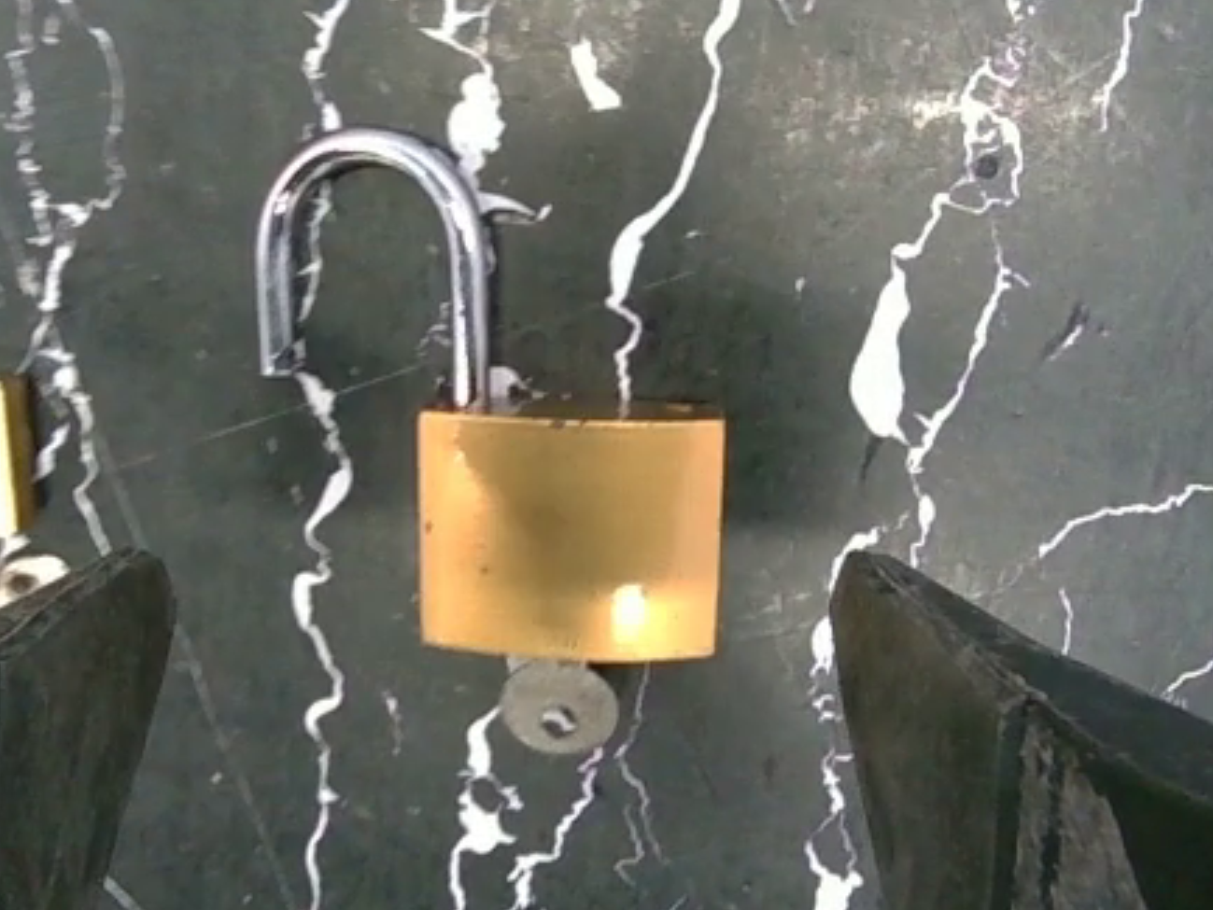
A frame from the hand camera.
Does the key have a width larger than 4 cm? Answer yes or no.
no

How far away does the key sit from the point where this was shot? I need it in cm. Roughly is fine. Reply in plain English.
It's 20 cm away.

